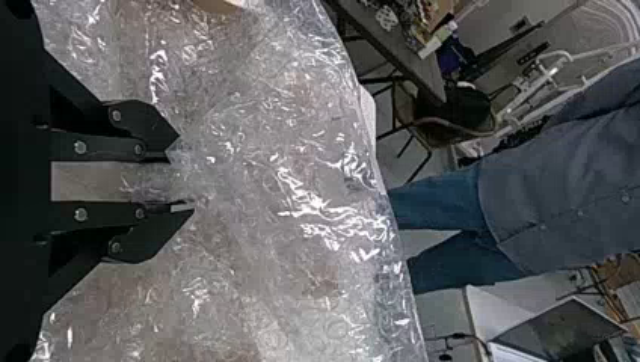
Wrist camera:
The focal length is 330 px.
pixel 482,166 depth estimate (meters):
0.953
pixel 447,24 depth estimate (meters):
1.481
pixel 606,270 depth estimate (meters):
3.284
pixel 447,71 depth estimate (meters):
4.190
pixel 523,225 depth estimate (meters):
0.841
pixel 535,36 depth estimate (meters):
3.845
